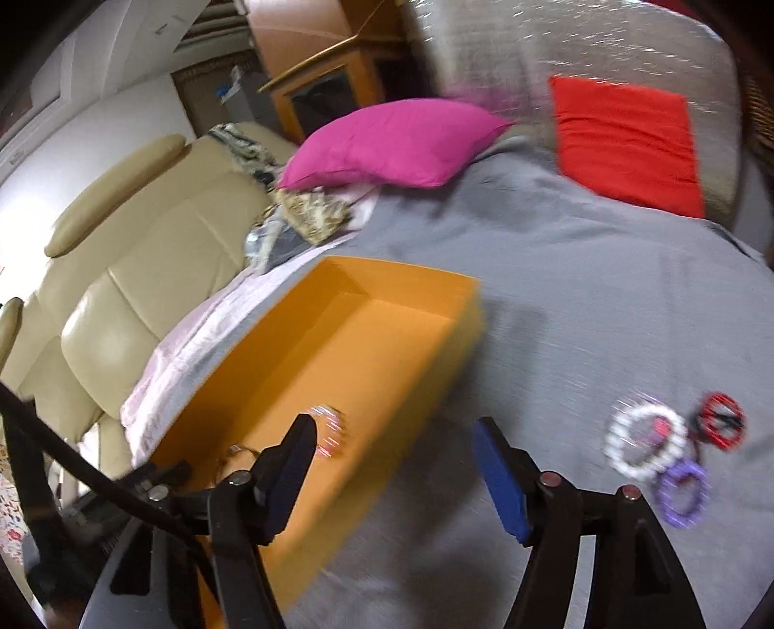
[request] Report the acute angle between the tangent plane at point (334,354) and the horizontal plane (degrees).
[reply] 0
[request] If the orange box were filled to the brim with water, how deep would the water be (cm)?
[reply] 6
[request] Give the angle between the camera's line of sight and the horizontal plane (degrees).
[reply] 39
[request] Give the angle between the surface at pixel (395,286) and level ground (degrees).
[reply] 88
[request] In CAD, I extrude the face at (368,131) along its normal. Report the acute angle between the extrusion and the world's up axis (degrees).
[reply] 24
